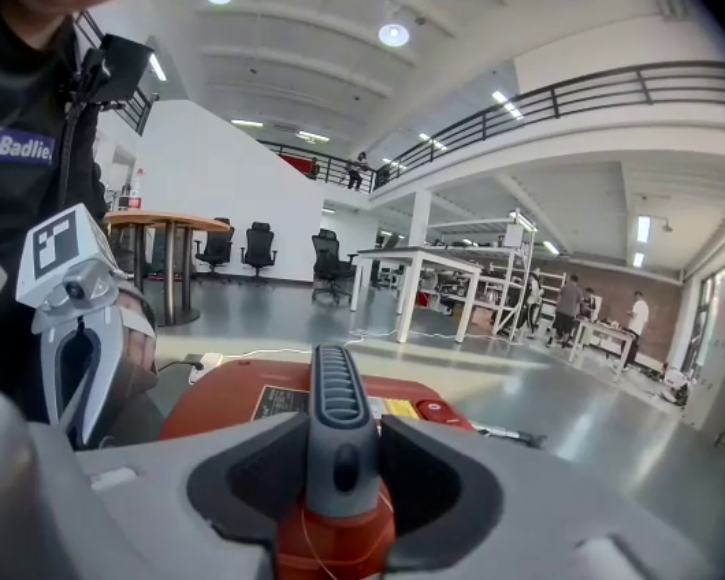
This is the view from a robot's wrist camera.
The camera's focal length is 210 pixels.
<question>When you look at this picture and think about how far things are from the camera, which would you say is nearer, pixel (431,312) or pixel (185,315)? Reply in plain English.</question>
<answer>Going with pixel (185,315).</answer>
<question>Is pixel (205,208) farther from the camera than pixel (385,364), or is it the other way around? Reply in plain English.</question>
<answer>That would be pixel (205,208).</answer>
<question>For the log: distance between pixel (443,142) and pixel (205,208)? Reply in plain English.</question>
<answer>approx 4.82 m</answer>
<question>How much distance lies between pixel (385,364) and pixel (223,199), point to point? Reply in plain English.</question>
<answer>Looks like 3.93 m.</answer>
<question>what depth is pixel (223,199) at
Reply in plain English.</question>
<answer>The camera is 3.15 m from pixel (223,199).</answer>
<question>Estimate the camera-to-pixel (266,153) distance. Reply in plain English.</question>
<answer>Roughly 3.42 m.</answer>
